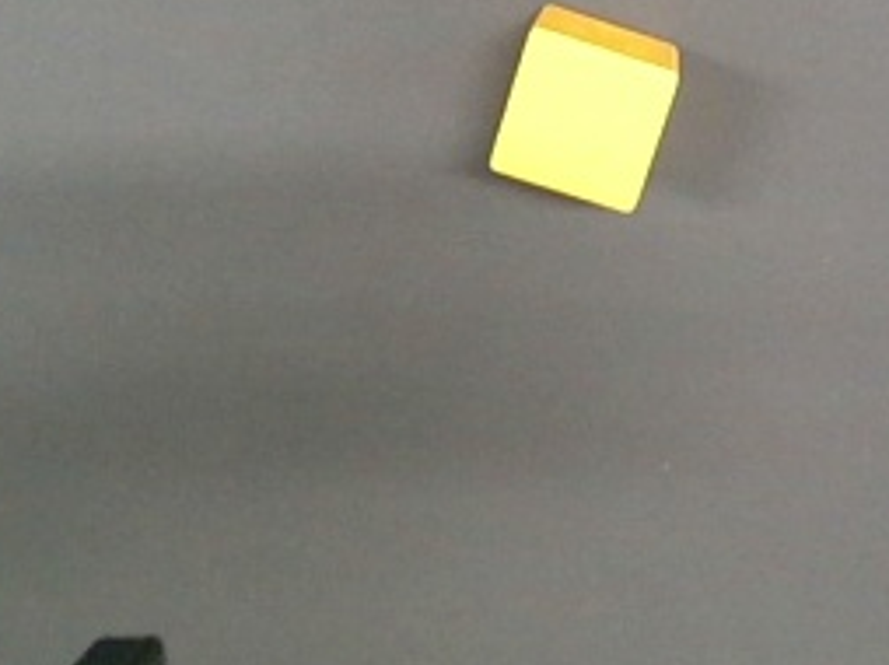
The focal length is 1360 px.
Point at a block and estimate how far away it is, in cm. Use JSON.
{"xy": [586, 110], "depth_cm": 43.9}
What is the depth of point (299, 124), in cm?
49.4
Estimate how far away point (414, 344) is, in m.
0.52
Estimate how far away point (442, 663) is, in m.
0.56
